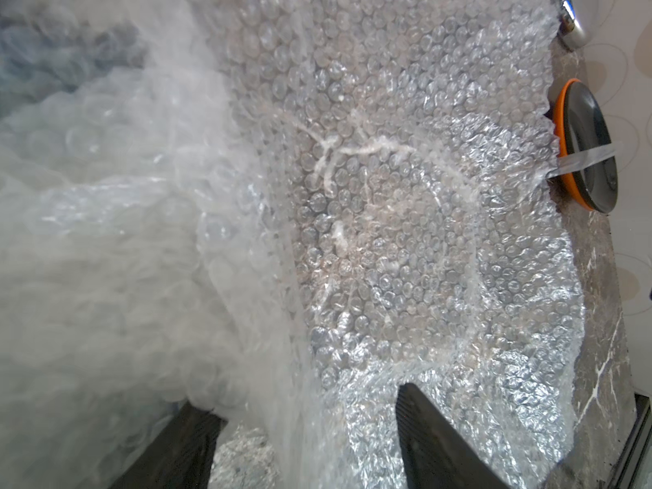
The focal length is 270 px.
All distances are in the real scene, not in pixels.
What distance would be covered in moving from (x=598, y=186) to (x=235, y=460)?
0.465 metres

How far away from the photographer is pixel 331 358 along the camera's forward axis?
0.144 meters

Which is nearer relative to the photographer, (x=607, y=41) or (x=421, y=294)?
(x=421, y=294)

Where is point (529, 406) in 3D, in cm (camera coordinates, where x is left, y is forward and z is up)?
(-15.5, 22.2, -11.7)

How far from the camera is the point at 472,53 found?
0.642 feet

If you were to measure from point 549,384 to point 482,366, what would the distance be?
0.174 feet

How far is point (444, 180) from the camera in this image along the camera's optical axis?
0.209 m

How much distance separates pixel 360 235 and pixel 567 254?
177 millimetres

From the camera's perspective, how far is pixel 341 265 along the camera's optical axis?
15.3cm

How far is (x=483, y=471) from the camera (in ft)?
0.206

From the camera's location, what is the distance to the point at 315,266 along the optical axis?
0.467 feet

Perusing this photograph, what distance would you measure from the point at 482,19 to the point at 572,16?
0.984ft

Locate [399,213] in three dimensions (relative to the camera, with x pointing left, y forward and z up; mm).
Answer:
(-47, 183, 19)

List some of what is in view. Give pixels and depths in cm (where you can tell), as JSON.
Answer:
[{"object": "smooth dark grey plate", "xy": [591, 126], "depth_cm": 37.6}, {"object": "glossy orange plate", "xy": [563, 133]}]

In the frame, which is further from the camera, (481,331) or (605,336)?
(605,336)

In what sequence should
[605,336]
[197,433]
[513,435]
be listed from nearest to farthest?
[197,433] → [513,435] → [605,336]

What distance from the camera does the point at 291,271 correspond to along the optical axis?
134mm

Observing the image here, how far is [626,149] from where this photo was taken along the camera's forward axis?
488 millimetres
